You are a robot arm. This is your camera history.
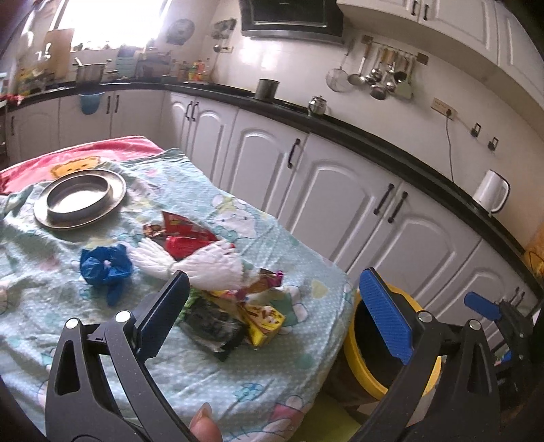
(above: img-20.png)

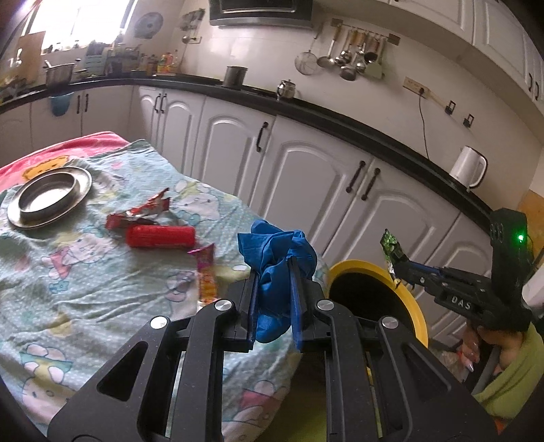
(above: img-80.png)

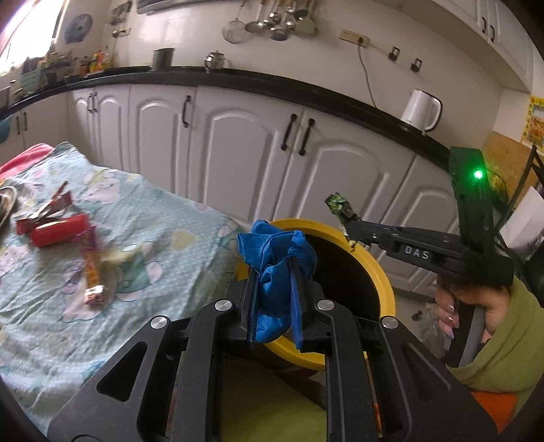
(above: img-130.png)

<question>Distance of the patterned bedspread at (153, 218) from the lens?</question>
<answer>About 252 mm.</answer>
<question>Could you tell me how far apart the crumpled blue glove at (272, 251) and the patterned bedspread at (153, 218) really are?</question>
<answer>~214 mm</answer>
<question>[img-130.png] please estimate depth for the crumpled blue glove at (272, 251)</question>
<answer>The depth is 111 mm.</answer>
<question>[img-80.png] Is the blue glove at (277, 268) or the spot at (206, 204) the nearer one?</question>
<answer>The blue glove at (277, 268) is closest.</answer>
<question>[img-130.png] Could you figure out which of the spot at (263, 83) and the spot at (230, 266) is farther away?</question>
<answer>The spot at (263, 83) is further.</answer>
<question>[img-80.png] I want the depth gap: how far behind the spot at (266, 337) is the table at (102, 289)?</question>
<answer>Around 53 mm deeper.</answer>
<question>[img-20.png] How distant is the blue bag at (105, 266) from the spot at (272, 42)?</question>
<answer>1799 mm</answer>
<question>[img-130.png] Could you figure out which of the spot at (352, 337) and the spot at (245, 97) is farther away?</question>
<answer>Looks like the spot at (245, 97).</answer>
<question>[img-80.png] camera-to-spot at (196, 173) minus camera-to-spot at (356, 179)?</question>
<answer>378 mm behind.</answer>
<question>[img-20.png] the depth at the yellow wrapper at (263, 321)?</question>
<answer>Around 197 mm.</answer>
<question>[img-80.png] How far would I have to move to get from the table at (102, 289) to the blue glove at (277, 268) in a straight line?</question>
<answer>approx 208 mm</answer>
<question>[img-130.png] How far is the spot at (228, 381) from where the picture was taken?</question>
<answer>Maybe 185 mm.</answer>
